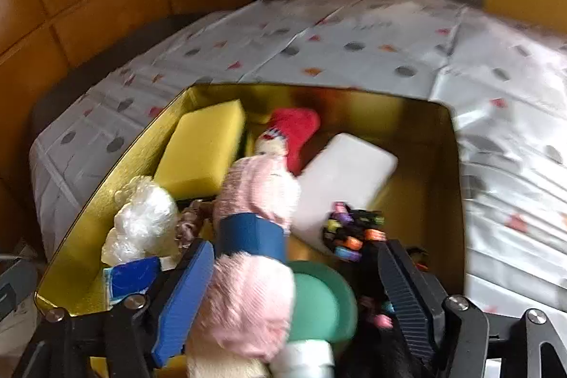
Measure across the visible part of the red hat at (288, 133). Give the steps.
Physical size ≈ 3.9 cm
Endpoints: (267, 123), (306, 143)
Size in the image = √((306 − 267)² + (143 − 123)²) = 44 px
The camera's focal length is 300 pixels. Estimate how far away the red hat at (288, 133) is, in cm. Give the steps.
Distance from the camera = focal length × physical size / size in the image = 300 × 3.9 / 44 = 26.6 cm
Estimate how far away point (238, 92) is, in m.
0.30
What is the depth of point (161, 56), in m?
0.51
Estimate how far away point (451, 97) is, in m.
0.32
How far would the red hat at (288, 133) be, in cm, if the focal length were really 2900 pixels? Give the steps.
Distance from the camera = focal length × physical size / size in the image = 2900 × 3.9 / 44 = 257.0 cm
